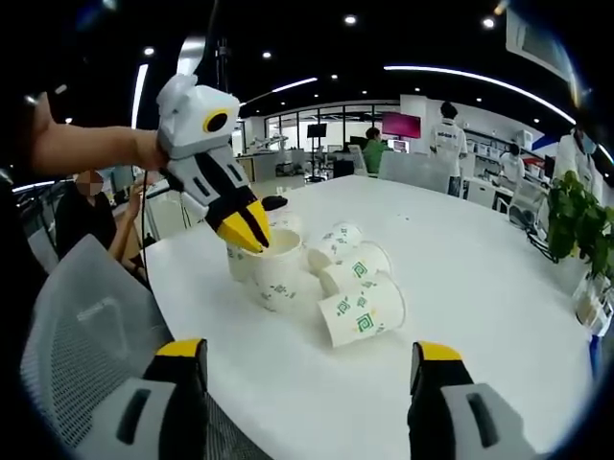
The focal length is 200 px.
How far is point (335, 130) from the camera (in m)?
4.90
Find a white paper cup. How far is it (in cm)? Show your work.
Position in the image: (367, 259)
Endpoints: (320, 279), (386, 253)
Apparent size = √((386 - 320)² + (279 - 253)²) = 71 px
Physical size ≈ 9.8 cm
Depth = focal length · physical size / apparent size = 200 · 9.8 / 71 = 27.6 cm
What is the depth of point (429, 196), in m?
0.81
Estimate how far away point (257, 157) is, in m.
4.46
